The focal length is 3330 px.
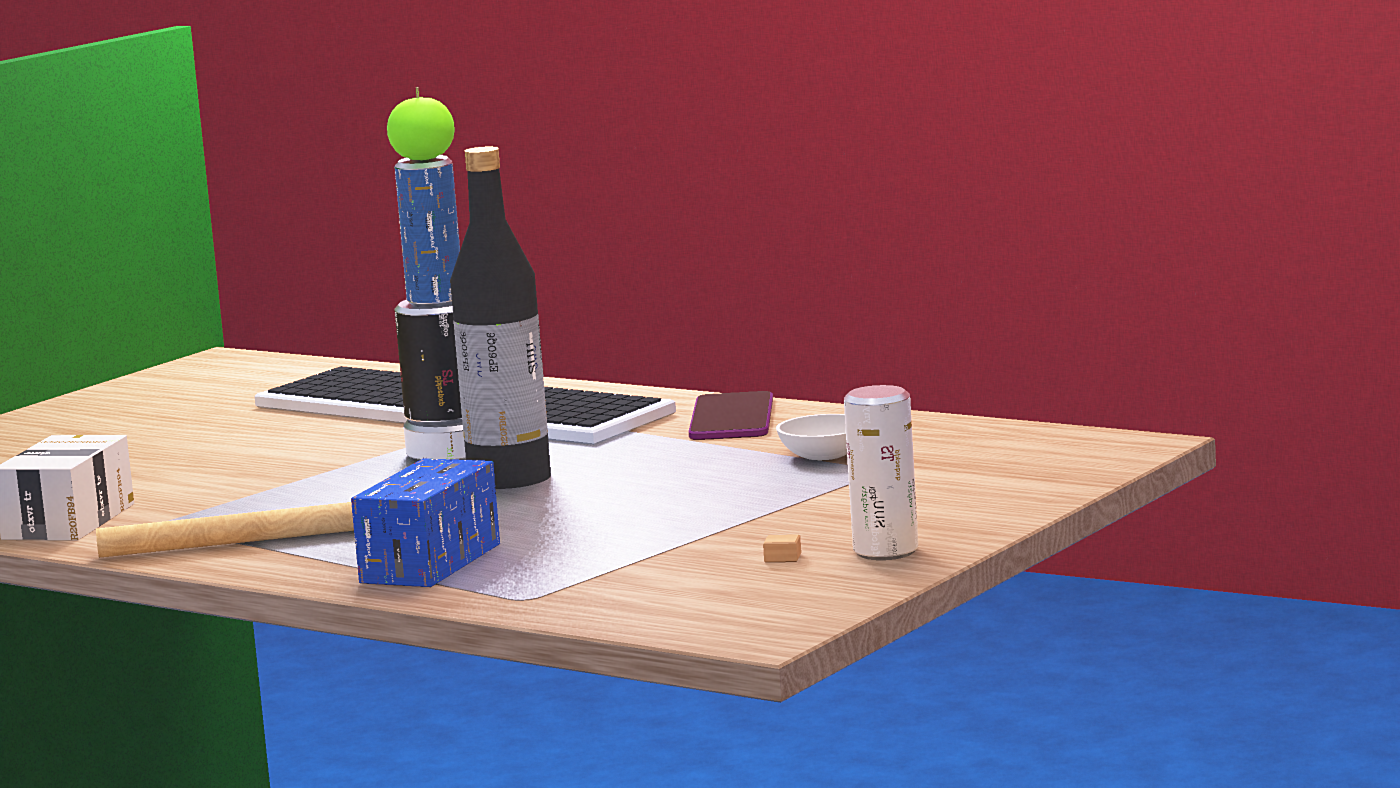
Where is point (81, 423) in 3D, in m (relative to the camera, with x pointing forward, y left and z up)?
(3.354, 0.623, -0.030)

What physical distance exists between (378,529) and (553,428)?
18.41 inches

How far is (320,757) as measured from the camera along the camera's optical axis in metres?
4.716

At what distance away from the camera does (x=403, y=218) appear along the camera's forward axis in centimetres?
305.2

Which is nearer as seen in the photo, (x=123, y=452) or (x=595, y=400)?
(x=123, y=452)

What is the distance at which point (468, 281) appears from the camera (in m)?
2.940

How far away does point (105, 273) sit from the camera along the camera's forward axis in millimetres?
3527

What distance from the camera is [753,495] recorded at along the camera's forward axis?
9.494 feet

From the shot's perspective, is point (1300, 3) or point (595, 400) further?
point (1300, 3)

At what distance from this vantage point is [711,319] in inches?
219.60

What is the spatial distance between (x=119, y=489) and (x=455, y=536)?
420 millimetres

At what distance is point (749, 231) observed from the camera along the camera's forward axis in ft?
18.036

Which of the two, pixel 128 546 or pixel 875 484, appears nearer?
pixel 875 484

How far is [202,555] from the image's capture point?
111.51 inches

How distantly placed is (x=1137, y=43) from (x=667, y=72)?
2.801ft

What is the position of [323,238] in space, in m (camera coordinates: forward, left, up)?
(5.983, 0.677, 0.280)

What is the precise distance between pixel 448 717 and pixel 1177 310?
1282mm
